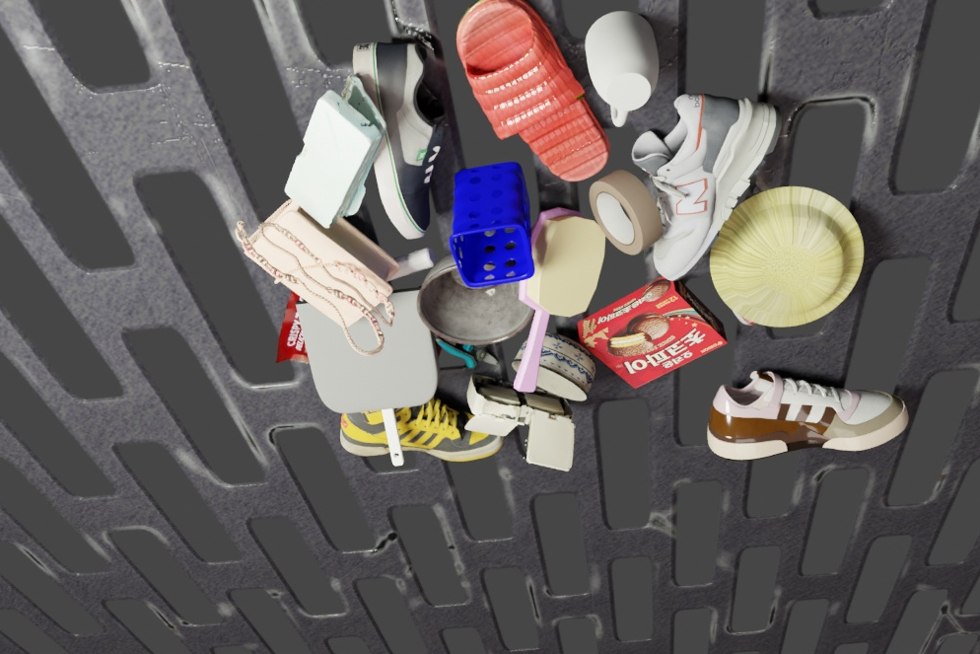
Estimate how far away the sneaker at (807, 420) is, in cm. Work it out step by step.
Edge pixels: (709, 415), (909, 415)
True span parallel to the image plane: about 29.2 cm
Span in pixels = 909 - 709 = 200 px
Focal length: about 900 px
Distance from the camera = focal length * true span / span in pixels = 900 * 29.2 / 200 = 131.4 cm
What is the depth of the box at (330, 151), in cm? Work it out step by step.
Edge pixels: (362, 84), (312, 218)
True span parallel to the image plane: about 14.8 cm
Span in pixels = sqrt((362 - 312)^2 + (218 - 84)^2) = 143 px
Distance from the camera = focal length * true span / span in pixels = 900 * 14.8 / 143 = 93.1 cm
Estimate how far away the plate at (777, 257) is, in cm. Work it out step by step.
Edge pixels: (709, 257), (864, 257)
True span parallel to the image plane: about 18.8 cm
Span in pixels = 864 - 709 = 155 px
Distance from the camera = focal length * true span / span in pixels = 900 * 18.8 / 155 = 109.2 cm
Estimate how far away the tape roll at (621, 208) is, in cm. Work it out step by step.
Edge pixels: (603, 176), (649, 247)
True span parallel to the image plane: about 9.5 cm
Span in pixels = sqrt((649 - 603)^2 + (247 - 176)^2) = 85 px
Distance from the camera = focal length * true span / span in pixels = 900 * 9.5 / 85 = 100.6 cm
